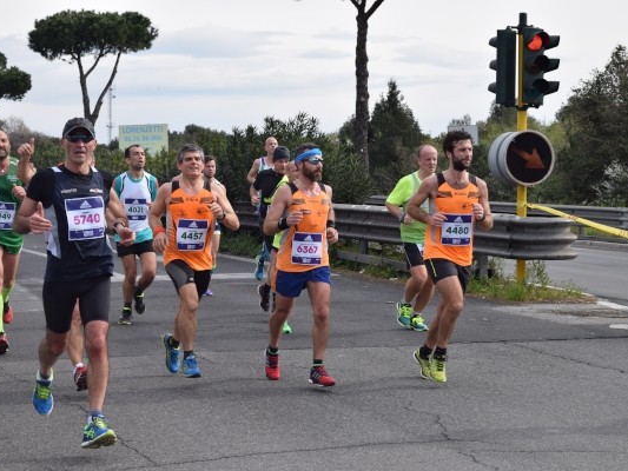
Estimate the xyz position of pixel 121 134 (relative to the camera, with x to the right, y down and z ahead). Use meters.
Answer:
(-9.15, -4.80, 60.35)

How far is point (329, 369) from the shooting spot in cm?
993

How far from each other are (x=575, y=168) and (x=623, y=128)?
2.90 m

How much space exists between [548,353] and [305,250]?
100 inches

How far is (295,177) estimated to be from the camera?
1051 cm

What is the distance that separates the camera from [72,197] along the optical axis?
7.45 meters

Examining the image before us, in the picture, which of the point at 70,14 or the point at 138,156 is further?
the point at 70,14

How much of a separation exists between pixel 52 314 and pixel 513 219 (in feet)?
26.7

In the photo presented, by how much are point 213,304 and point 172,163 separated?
1545cm

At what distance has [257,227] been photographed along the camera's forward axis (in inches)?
906

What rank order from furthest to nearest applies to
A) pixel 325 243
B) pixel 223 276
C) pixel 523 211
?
1. pixel 223 276
2. pixel 523 211
3. pixel 325 243

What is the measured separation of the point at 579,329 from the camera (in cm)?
1212

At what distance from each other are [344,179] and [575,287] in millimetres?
6159

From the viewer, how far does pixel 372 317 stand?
43.2 feet

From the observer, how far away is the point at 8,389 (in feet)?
29.7

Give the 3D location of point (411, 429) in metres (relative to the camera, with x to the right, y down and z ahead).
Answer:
(0.59, 1.17, 7.64)

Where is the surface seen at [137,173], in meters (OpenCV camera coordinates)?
(-1.82, -0.64, 13.05)

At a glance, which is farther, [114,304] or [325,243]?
[114,304]

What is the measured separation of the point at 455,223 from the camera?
31.6 ft

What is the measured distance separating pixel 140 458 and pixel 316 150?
10.8ft

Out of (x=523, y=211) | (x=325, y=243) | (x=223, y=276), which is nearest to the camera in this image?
(x=325, y=243)

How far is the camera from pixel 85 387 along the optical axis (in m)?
8.92
